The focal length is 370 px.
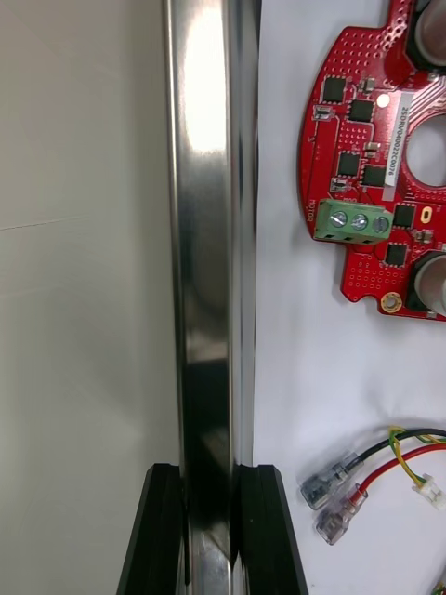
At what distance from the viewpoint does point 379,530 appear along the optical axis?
0.134m

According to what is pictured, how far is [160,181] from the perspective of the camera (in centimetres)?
9.9

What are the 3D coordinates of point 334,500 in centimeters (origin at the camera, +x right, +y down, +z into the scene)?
(4.2, 7.2, 12.9)

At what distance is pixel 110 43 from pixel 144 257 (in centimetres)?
5.4

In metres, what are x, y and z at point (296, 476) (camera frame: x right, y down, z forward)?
(0.028, 0.061, 0.125)

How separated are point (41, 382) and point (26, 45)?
9.0 centimetres

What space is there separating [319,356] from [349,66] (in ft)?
0.268

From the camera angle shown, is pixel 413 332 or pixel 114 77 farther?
pixel 413 332

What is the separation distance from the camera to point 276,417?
119mm

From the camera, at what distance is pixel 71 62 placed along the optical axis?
90 millimetres

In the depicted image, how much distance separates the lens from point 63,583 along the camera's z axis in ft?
0.419

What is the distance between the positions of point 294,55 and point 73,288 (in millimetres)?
86

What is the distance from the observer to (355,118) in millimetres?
98

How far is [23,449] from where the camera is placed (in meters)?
0.114

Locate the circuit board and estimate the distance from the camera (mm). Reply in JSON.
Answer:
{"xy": [373, 157], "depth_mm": 101}

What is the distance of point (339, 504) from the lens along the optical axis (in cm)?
12.8
